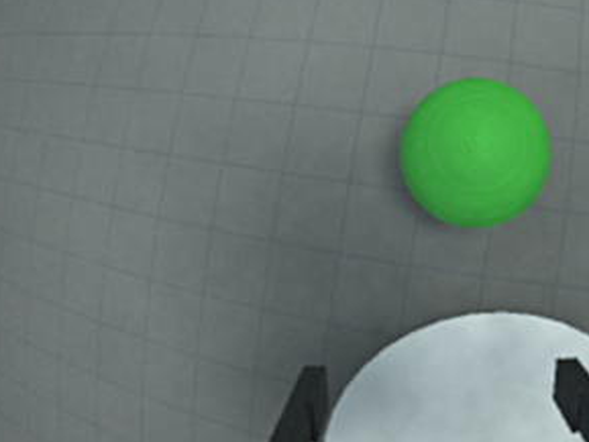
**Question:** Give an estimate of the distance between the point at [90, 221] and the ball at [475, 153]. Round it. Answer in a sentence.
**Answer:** They're about 25 cm apart.

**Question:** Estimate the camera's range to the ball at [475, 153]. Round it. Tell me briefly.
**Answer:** 17 cm.

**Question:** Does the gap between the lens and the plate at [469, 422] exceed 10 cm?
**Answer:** Yes.

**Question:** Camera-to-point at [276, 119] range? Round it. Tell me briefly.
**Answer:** Roughly 27 cm.

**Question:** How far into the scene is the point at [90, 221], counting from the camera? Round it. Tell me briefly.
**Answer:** About 31 cm.

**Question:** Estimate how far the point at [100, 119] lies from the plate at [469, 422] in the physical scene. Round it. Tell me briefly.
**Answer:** Around 29 cm, point to point.

